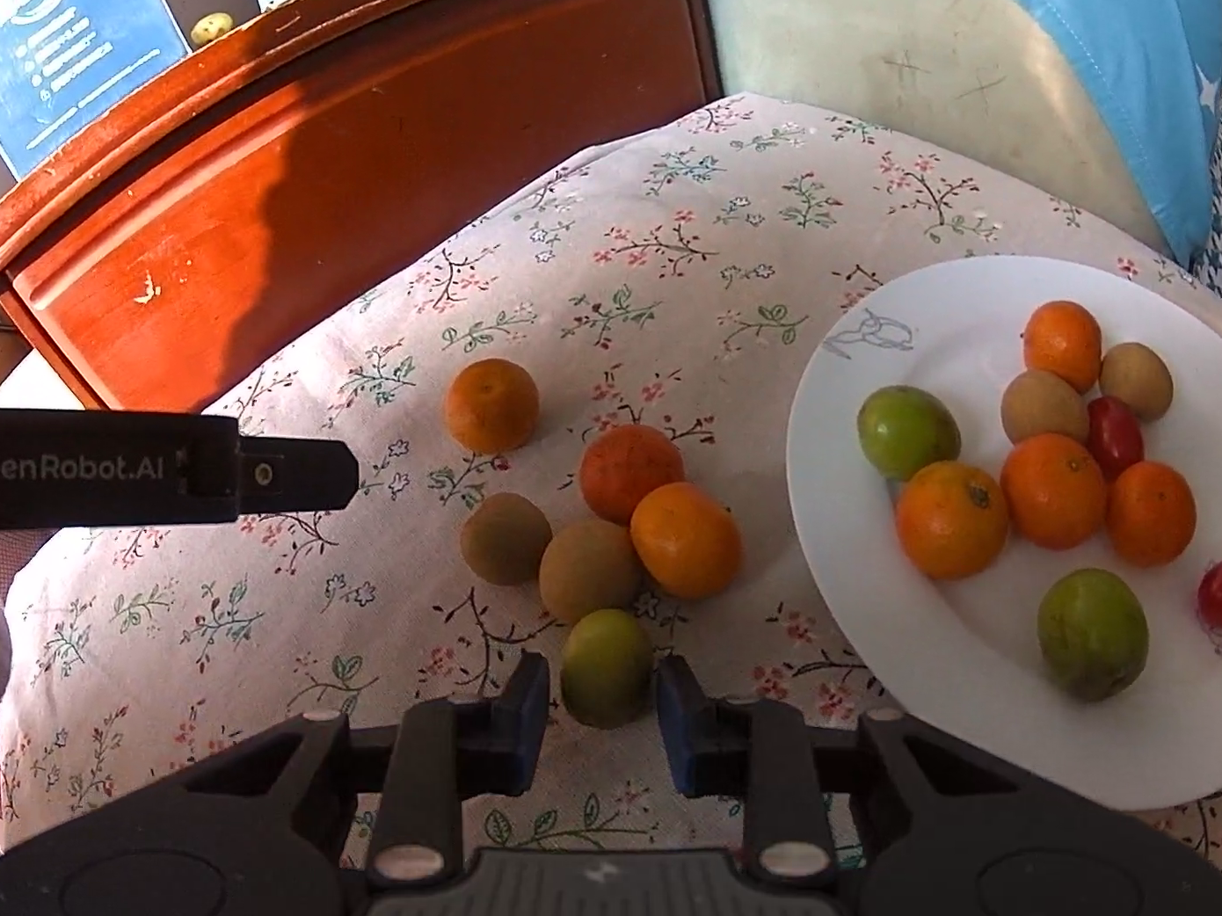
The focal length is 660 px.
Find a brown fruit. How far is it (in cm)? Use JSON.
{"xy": [592, 570], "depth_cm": 17.8}
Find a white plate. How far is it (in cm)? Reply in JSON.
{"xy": [914, 336], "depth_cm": 20.6}
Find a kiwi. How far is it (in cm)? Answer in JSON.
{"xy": [1041, 403], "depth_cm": 16.1}
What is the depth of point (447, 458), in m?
0.246
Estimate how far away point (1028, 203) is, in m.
0.241
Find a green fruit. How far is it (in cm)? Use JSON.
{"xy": [1094, 637], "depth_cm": 12.0}
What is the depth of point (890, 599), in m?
0.158
